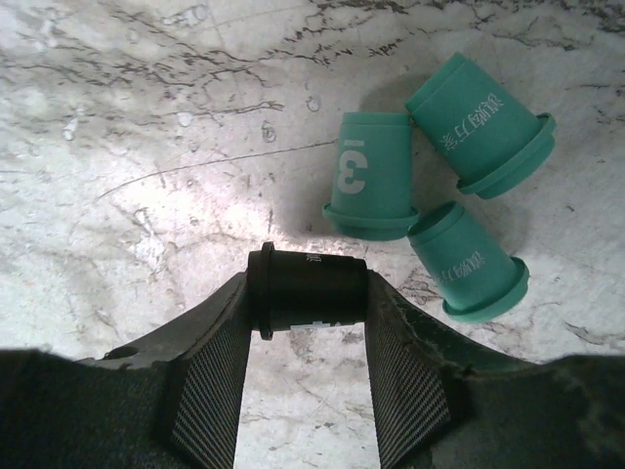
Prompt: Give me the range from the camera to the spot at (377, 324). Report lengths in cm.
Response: roughly 11.1 cm

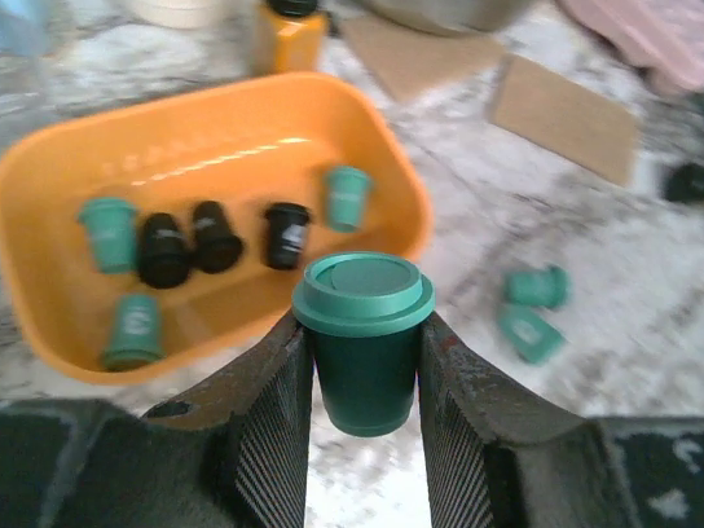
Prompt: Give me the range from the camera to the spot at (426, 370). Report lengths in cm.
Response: roughly 12.2 cm

